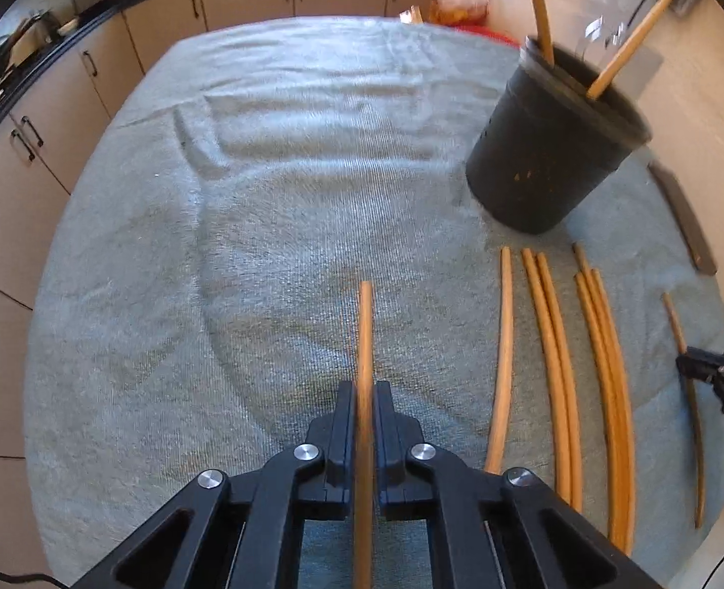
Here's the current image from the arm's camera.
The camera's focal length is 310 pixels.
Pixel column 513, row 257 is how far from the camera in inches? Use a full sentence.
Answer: The range from the camera to pixel column 513, row 257 is 6.5 inches.
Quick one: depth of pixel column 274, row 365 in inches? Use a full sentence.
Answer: Pixel column 274, row 365 sits 5.1 inches from the camera.
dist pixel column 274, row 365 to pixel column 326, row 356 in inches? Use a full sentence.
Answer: A straight line from pixel column 274, row 365 to pixel column 326, row 356 would be 0.9 inches long.
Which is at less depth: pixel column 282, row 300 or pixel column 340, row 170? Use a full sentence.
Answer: Looking at pixel column 282, row 300 and pixel column 340, row 170, the camera sits closer to pixel column 282, row 300.
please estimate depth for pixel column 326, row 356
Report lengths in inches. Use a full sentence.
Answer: The distance between the lens and pixel column 326, row 356 is 5.3 inches.
